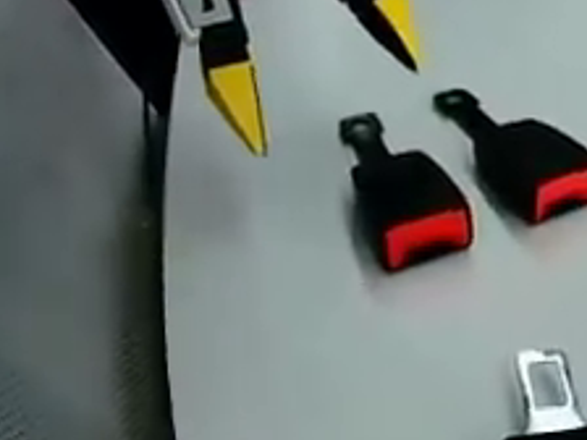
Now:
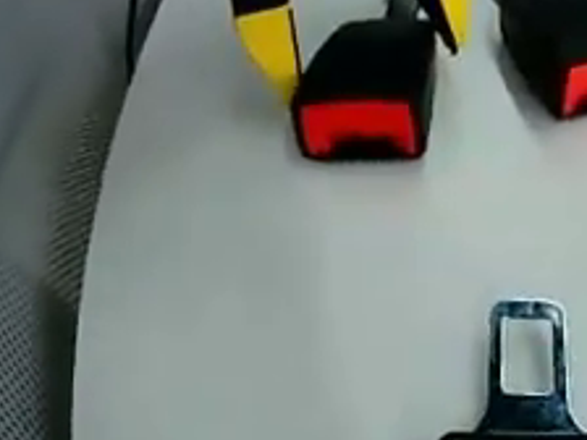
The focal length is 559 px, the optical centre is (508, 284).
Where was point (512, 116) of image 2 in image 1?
[496, 224]
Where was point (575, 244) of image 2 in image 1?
[558, 310]
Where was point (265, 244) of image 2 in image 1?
[329, 332]
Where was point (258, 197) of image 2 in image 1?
[313, 298]
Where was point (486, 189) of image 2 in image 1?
[487, 278]
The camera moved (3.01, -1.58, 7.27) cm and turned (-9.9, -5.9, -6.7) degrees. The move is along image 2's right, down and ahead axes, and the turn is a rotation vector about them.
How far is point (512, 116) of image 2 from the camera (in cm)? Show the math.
In image 1: (496, 224)
Lens distortion: too large to triangulate
Depth ≈ 23.0 cm
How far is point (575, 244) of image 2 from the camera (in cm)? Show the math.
In image 1: (558, 310)
Lens distortion: small
With the camera's turn undone = (558, 310) rotated by (9.9, 5.9, 6.7) degrees = (620, 222)
Shift in x = 620 - 575 = 45 px
Pixels from centre = 620 - 508 = 112 px
Depth = (focal length × move right - pixels from centre × move ahead) / shift = (559 × 3.01 - 112 × 7.27) / 45 = (1682.59 - 814.24) / 45 = 868.35 / 45 = 19.3 cm
